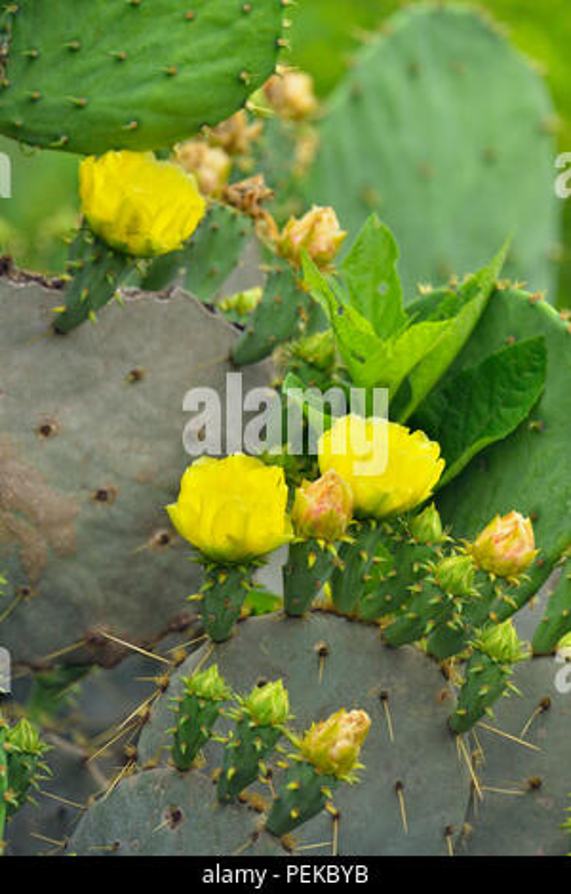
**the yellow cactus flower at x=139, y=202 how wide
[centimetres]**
6.6 cm.

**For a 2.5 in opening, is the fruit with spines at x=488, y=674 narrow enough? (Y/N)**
Y.

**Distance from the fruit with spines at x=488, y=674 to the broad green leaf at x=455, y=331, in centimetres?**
20.4 cm.

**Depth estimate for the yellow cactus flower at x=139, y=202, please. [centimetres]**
91.4 cm.

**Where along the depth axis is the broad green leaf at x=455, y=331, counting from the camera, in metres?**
0.989 m.

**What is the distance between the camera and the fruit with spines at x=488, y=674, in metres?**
0.896 m.

